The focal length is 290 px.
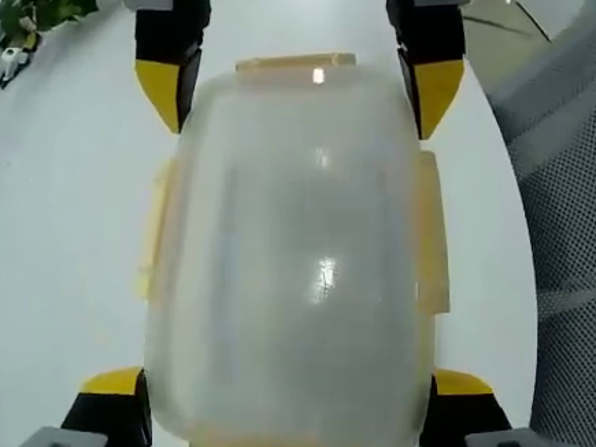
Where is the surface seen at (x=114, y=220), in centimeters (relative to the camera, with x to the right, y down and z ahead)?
(-15.3, -0.5, 20.8)

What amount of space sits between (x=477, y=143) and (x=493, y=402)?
18.1 centimetres

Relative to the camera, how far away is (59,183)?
240mm

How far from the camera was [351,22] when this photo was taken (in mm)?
243

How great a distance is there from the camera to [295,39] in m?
0.243

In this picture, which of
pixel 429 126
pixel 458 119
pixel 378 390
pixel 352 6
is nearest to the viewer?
pixel 378 390

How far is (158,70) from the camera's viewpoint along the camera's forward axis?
101 millimetres

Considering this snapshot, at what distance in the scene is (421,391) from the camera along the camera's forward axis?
0.088 metres

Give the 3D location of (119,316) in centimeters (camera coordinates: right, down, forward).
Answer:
(-13.4, 6.8, 18.1)

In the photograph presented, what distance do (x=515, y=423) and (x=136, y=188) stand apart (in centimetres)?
33.7

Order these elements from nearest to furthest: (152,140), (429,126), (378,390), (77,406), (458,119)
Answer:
(77,406), (378,390), (429,126), (458,119), (152,140)

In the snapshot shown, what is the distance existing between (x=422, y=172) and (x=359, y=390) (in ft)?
0.316

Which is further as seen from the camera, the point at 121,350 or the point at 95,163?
the point at 95,163

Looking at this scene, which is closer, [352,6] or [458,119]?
[458,119]

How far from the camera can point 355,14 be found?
248 millimetres

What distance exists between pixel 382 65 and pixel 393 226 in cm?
17.7

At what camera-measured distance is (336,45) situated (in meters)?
0.232

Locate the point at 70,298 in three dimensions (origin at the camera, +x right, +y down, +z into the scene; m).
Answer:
(-0.202, 0.063, 0.193)

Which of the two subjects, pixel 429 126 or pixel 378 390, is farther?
pixel 429 126

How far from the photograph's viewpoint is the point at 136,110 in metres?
0.246

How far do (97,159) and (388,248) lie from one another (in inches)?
10.89

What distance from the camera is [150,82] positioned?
0.106 m

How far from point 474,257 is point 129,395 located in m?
0.192
